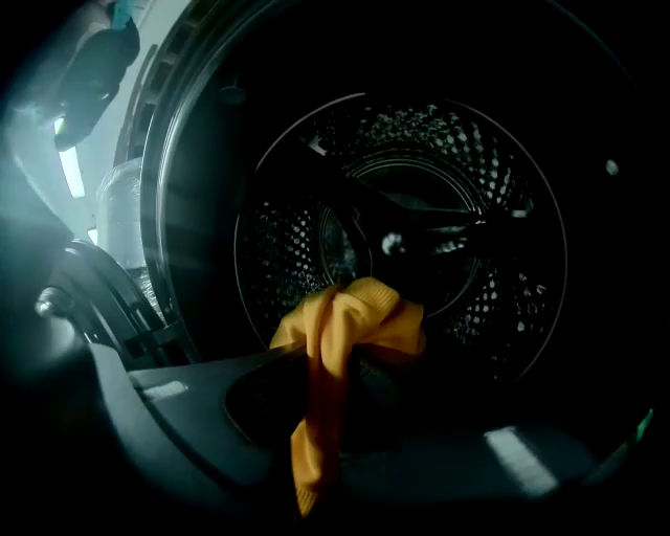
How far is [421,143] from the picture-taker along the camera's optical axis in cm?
28.0

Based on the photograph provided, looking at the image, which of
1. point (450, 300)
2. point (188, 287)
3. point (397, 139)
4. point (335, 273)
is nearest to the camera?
point (188, 287)

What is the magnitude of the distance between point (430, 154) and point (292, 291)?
0.519 m

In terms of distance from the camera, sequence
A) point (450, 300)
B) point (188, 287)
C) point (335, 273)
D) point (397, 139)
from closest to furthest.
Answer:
1. point (188, 287)
2. point (397, 139)
3. point (450, 300)
4. point (335, 273)

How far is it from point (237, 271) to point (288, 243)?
24.0 centimetres

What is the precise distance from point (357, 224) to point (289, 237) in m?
0.197

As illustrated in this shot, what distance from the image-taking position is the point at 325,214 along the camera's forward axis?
497 mm

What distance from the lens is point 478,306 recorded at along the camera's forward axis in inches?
12.21

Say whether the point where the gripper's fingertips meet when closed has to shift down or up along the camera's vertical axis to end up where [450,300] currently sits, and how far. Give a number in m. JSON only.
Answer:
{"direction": "down", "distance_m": 0.050}

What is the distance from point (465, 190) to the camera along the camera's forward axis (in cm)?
31.8

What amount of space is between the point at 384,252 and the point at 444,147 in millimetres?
328

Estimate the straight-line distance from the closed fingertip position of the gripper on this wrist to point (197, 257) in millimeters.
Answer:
159

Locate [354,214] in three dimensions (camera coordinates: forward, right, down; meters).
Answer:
(0.465, 0.060, -0.160)

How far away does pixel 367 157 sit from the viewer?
391 mm

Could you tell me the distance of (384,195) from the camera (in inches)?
16.00

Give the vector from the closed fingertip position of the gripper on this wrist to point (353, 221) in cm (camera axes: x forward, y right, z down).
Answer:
(34.3, 6.2, -18.5)

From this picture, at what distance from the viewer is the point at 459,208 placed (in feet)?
1.116

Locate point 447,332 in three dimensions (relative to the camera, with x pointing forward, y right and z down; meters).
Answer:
(0.350, 0.302, 0.178)

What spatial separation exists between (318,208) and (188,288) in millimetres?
420

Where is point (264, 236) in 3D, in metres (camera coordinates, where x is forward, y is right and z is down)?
(0.344, -0.163, -0.070)

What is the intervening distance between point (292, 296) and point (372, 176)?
415 millimetres

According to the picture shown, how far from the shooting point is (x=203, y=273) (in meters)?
0.147

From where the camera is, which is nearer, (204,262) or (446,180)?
(204,262)

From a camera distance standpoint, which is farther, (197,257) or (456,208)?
(456,208)

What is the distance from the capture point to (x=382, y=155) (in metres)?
0.375

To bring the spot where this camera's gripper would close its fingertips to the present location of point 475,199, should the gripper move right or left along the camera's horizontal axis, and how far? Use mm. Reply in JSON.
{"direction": "right", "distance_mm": 373}
